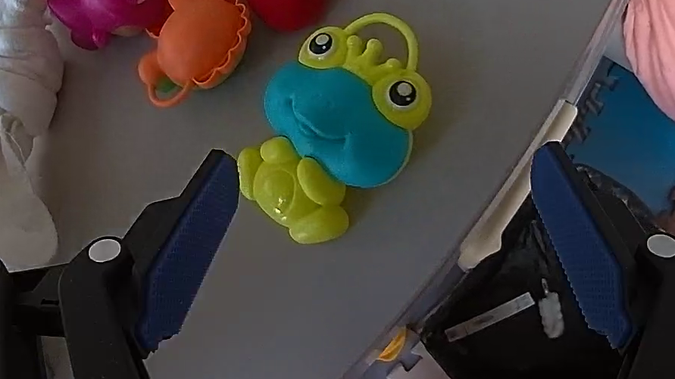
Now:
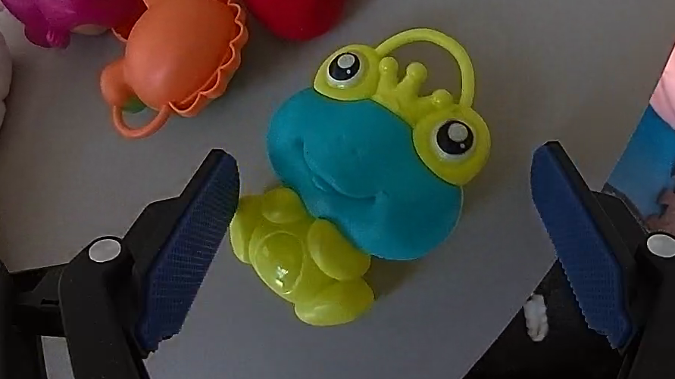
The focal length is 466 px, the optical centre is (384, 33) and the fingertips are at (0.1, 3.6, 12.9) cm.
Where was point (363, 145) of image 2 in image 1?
[335, 99]
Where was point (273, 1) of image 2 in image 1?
[269, 1]
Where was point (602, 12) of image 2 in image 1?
out of view
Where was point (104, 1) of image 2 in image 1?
[140, 7]
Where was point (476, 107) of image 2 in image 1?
[419, 71]
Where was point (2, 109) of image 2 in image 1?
[55, 100]
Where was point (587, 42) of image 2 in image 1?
[521, 23]
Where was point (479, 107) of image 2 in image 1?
[422, 71]
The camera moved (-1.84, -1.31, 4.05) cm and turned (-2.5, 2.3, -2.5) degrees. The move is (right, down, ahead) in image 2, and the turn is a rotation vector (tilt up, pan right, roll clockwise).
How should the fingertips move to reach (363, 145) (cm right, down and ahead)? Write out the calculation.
In image 1: (335, 99)
Lens distortion: small
With the camera's turn undone = (335, 99) rotated by (2.5, -2.3, 2.5) degrees = (314, 76)
Parallax in y = 76 - 145 = -69 px
Pixels from centre = 76 - 33 = 43 px
Depth = (focal length * move down - pixels from centre * move ahead) / parallax = (466 * (-1.31) - 43 * 4.05) / (-69) = (-610.46 - 174.15) / (-69) = -784.61 / (-69) = 11.4 cm
Right of the camera = (x - centre x) * depth / focal length = (363 - 384) * 11.4 / 466 = -0.5 cm
Down from the camera = (y - centre y) * depth / focal length = (145 - 33) * 11.4 / 466 = 2.7 cm
From the fingertips = (right, down, depth) - fingertips = (-0.5, 2.7, 11.4) - (0.1, 3.6, 12.9) = (-0.6, -0.9, -1.5) cm
Is that point where the fingertips would close? maybe
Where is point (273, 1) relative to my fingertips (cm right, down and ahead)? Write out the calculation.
In image 1: (269, 1)
Lens distortion: small
With the camera's turn undone = (269, 1) rotated by (2.5, -2.3, 2.5) degrees = (250, -25)
Parallax in y = -25 - 1 = -26 px
Pixels from centre = -25 - 33 = -58 px
Depth = (focal length * move down - pixels from centre * move ahead) / parallax = (466 * (-1.31) - (-58) * 4.05) / (-26) = (-610.46 - (-234.9)) / (-26) = -375.56 / (-26) = 14.4 cm
Right of the camera = (x - centre x) * depth / focal length = (273 - 384) * 14.4 / 466 = -3.4 cm
Down from the camera = (y - centre y) * depth / focal length = (1 - 33) * 14.4 / 466 = -1.0 cm
From the fingertips = (right, down, depth) - fingertips = (-3.4, -1.0, 14.4) - (0.1, 3.6, 12.9) = (-3.5, -4.6, 1.5) cm
Is that point where the fingertips would close? no
